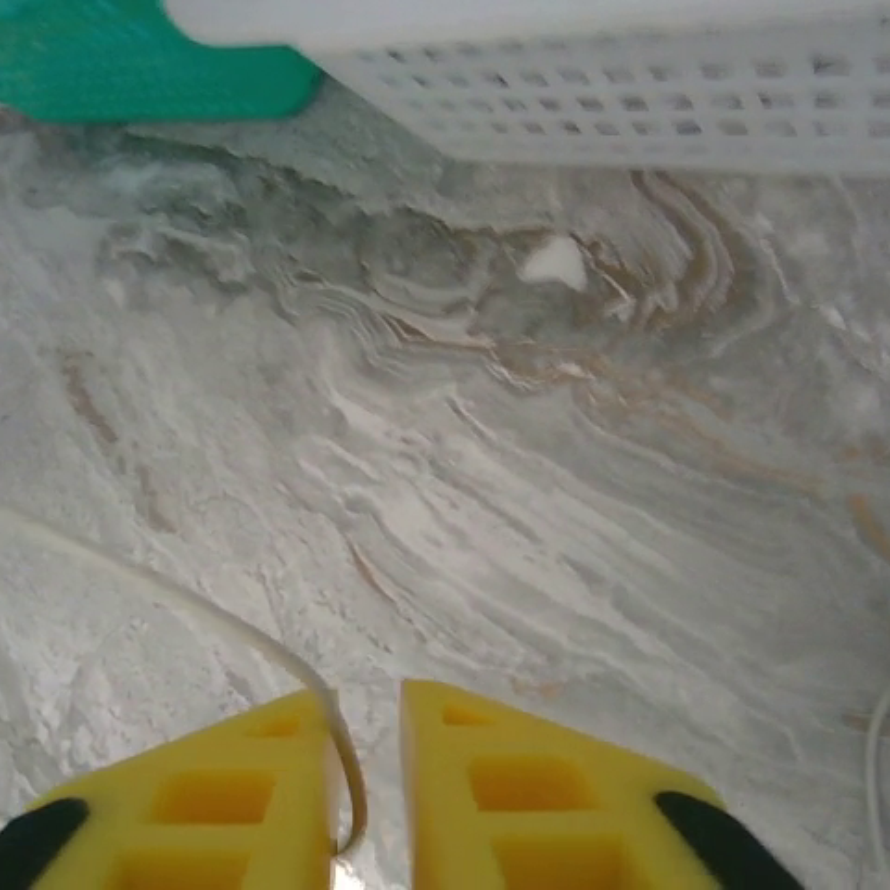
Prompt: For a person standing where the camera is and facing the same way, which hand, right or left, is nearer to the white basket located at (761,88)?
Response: right

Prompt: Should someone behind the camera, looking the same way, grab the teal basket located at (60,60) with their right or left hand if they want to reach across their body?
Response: right

